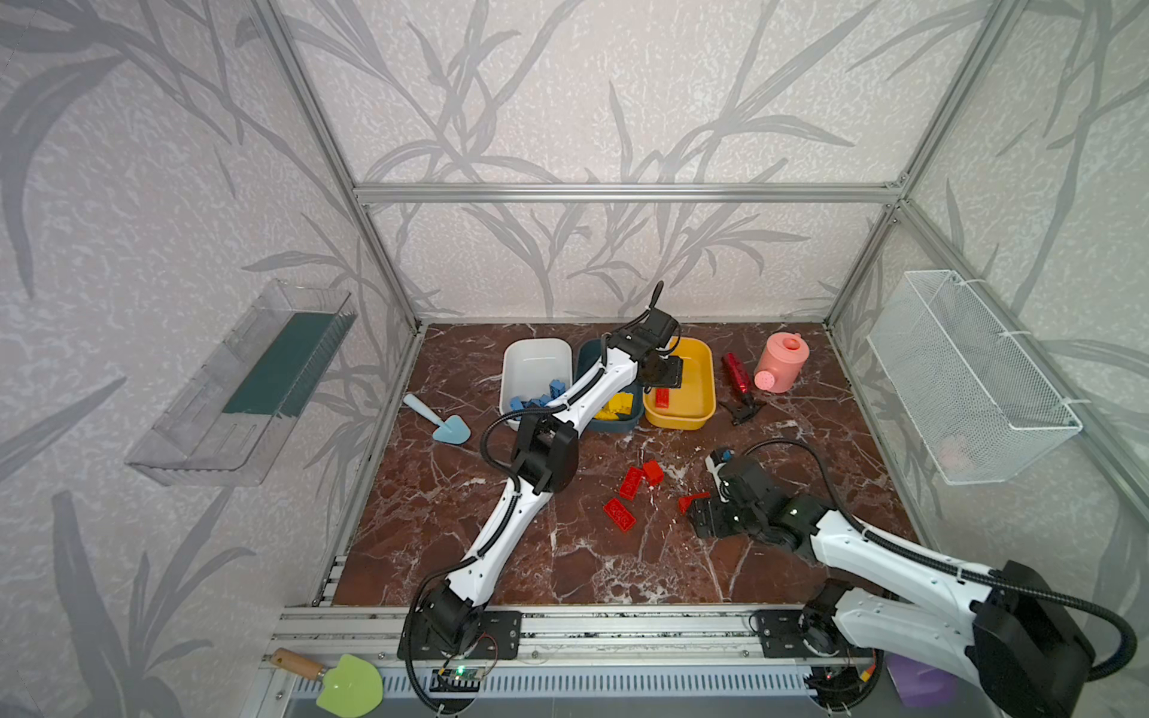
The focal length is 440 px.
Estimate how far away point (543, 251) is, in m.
1.10
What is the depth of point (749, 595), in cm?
79.3
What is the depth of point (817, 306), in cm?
124.4
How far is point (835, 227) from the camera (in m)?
1.05
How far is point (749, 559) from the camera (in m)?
0.84
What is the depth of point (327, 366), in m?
0.72
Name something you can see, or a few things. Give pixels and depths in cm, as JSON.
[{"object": "red lego brick upright", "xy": [634, 477], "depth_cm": 91.8}, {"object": "small red lego brick", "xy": [654, 474], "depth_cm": 91.9}, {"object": "red lego brick under pile", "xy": [625, 520], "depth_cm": 86.3}, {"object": "pink toy watering can", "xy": [784, 355], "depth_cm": 100.2}, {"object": "purple toy shovel pink handle", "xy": [918, 682], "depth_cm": 70.1}, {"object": "aluminium base rail", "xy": [570, 656], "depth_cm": 74.1}]
